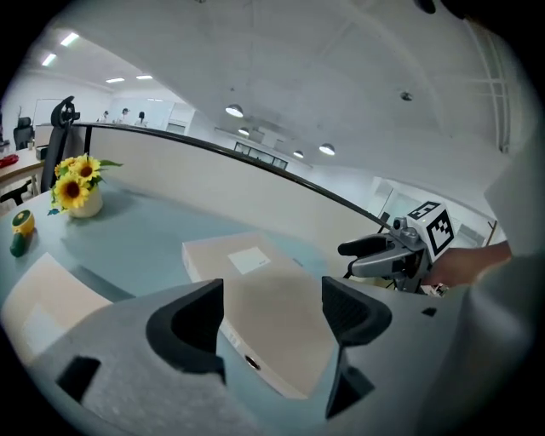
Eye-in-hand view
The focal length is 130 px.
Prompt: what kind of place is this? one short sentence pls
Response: It looks like a bright, open-plan office or lab.

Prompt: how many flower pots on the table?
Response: Just one

Prompt: From this vantage point, how far off is the spot at [287, 100], in feet?
Response: 10.6 ft

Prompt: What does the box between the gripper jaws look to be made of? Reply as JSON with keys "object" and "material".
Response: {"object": "box", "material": "cardboard"}

